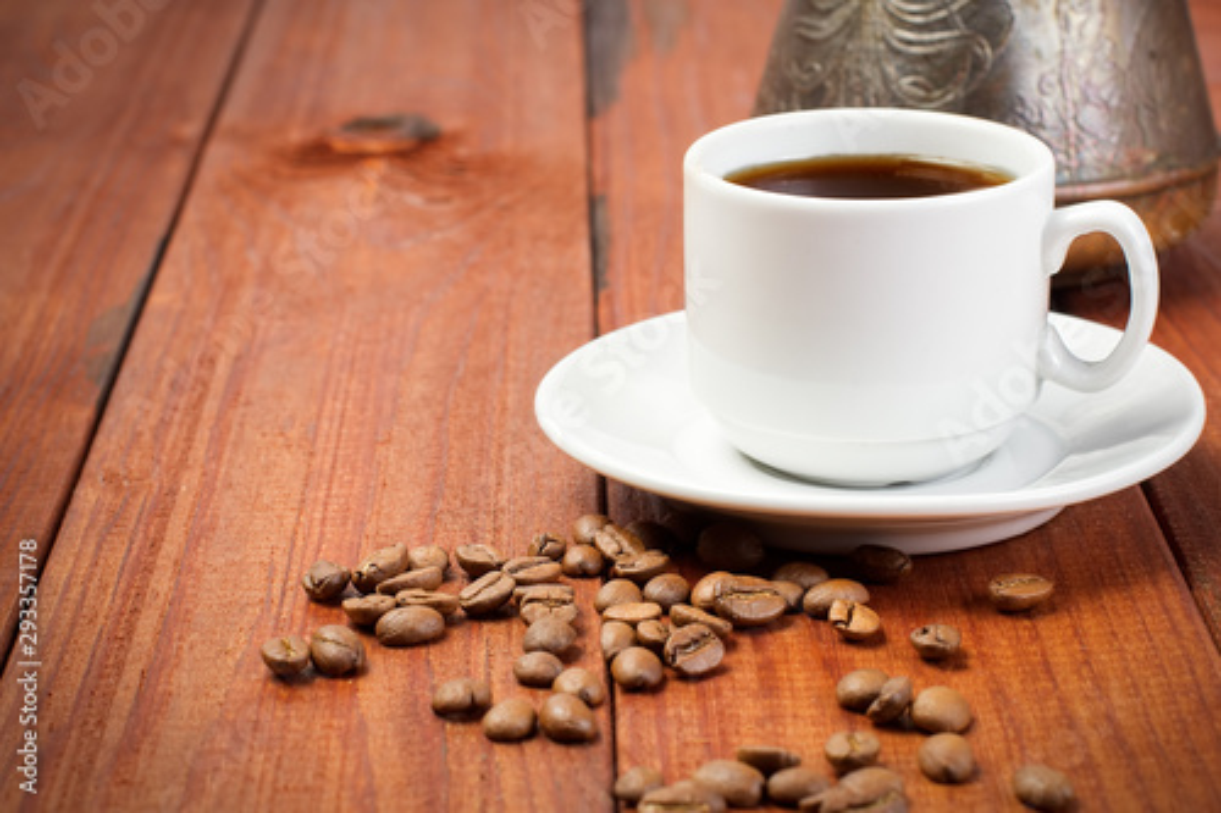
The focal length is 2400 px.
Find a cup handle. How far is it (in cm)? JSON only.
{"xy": [1136, 281], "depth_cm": 42.8}
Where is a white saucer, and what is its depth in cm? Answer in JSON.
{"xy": [916, 518], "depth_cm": 40.2}
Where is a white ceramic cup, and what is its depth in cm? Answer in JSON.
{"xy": [885, 299], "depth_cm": 41.0}
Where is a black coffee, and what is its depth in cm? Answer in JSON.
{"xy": [868, 177], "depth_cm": 44.5}
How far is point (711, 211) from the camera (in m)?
0.419
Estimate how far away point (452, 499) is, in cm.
45.5
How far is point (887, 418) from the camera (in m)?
0.416
